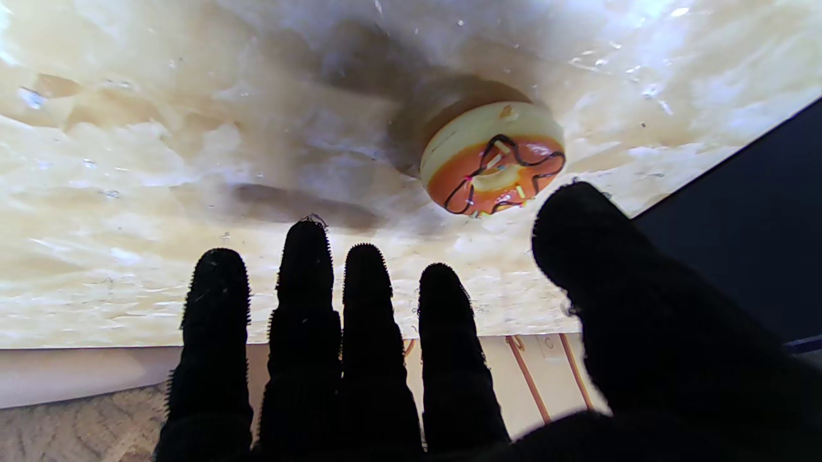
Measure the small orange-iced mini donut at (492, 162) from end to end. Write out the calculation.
Real size ≈ 4.5 cm
Endpoints: (422, 179), (561, 137)
Size in pixels = sqrt((561 - 422)^2 + (179 - 137)^2) = 145 px
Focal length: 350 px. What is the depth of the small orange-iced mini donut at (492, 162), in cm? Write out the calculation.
Depth = focal length * real size / size in pixels = 350 * 4.5 / 145 = 10.9 cm
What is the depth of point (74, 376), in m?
0.268
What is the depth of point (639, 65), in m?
0.106
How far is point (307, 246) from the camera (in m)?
0.114
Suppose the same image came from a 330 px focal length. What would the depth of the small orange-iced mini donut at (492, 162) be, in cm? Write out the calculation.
Depth = focal length * real size / size in pixels = 330 * 4.5 / 145 = 10.2 cm
